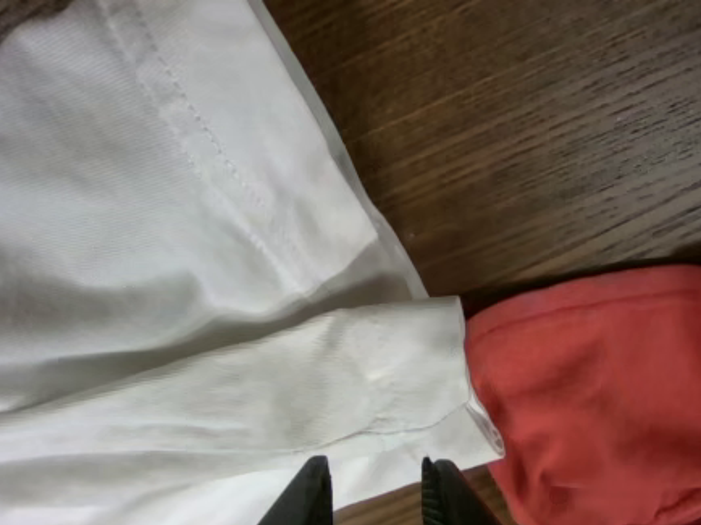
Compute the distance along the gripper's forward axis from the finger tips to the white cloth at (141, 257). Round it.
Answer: 4 centimetres
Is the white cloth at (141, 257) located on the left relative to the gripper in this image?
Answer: yes
